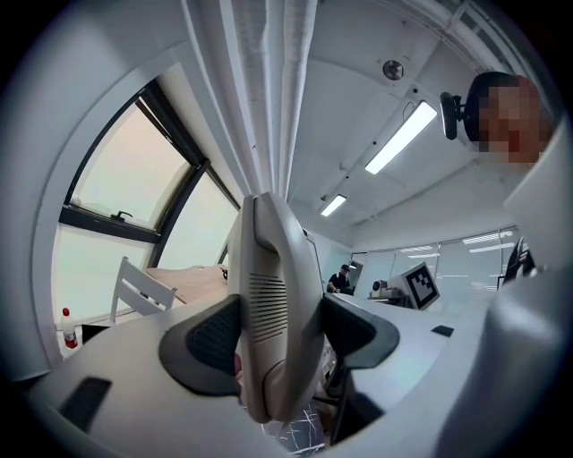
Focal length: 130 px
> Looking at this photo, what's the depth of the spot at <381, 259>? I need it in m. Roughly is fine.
3.2
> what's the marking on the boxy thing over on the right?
black and white square tag
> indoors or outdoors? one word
Indoors
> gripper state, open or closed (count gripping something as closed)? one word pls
Closed
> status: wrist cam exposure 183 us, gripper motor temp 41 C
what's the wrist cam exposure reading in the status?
183 us
